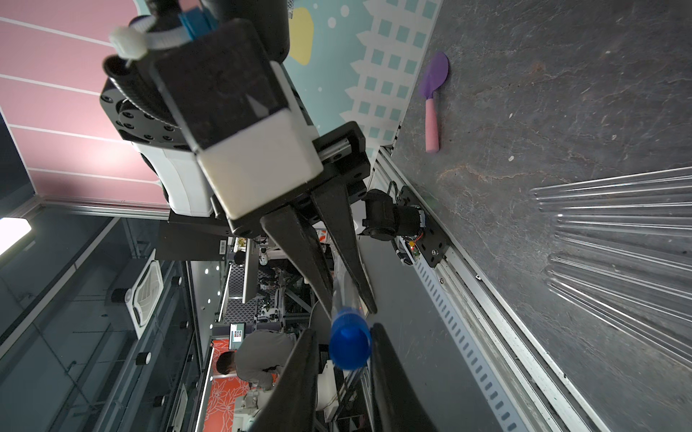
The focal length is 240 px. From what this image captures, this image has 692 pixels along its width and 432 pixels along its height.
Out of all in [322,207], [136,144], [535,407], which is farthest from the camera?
[535,407]

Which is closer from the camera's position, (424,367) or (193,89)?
(193,89)

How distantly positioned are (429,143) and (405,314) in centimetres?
36.3

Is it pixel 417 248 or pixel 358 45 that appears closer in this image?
pixel 417 248

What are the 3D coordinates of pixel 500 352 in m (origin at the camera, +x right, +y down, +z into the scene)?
(0.225, 0.189, 0.341)

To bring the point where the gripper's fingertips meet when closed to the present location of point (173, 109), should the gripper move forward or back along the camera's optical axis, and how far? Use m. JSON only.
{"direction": "back", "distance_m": 0.028}

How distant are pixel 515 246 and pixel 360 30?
558 mm

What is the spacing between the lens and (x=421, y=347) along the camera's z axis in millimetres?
502

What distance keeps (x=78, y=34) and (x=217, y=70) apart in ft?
2.395

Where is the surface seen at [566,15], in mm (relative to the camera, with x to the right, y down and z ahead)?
(273, -218, 291)

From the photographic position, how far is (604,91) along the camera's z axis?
253 millimetres

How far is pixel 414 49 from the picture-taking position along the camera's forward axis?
638mm

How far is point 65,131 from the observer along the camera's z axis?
1.895 feet

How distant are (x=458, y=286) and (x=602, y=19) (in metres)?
0.362

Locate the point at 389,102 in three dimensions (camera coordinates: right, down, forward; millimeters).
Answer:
(142, -288, 699)

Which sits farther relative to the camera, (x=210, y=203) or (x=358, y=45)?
(x=358, y=45)

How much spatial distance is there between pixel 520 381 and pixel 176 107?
1.438 ft

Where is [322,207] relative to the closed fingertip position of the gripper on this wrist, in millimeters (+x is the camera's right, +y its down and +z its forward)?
(-12, -52, 47)

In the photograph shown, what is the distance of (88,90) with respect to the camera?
547mm

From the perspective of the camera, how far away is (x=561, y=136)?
288mm

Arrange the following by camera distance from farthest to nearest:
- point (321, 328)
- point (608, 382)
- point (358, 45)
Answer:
point (321, 328) > point (358, 45) > point (608, 382)

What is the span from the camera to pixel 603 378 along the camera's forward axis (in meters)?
0.238

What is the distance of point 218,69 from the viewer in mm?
65

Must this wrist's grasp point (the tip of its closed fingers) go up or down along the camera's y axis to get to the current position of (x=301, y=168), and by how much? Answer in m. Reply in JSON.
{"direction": "up", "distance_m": 0.062}

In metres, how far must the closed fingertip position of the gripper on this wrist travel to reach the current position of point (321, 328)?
1.134

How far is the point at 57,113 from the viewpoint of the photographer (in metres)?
0.557

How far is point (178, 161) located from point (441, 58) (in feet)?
1.712
